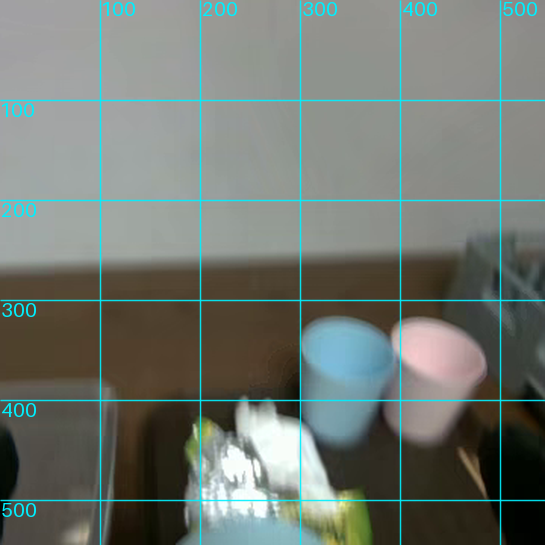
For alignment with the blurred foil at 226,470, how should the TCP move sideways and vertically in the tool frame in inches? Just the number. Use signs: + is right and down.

-0.7, 8.3

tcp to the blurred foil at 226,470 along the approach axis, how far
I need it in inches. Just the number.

7.2

